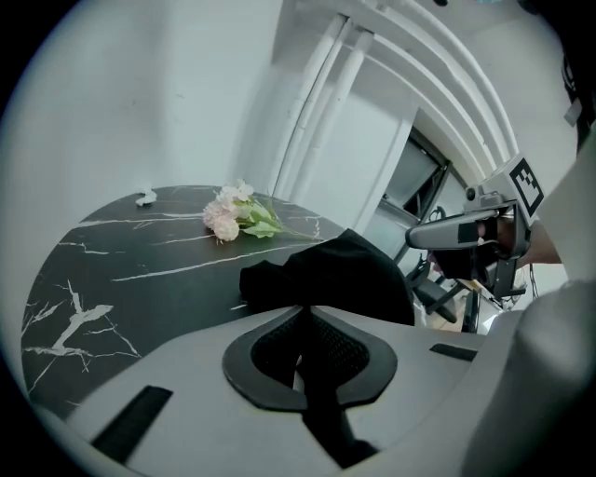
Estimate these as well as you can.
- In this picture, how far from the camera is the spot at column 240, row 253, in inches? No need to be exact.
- Roughly 9 in
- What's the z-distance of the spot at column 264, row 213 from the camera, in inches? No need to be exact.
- Roughly 11 in
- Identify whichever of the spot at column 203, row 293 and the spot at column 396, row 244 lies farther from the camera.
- The spot at column 396, row 244
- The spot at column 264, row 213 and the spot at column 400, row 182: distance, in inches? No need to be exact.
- Roughly 73 in
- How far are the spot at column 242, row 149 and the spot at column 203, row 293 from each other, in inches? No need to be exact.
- Roughly 38 in
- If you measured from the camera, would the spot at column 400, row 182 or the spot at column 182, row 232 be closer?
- The spot at column 182, row 232
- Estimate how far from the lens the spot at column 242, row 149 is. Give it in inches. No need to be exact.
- Roughly 32 in
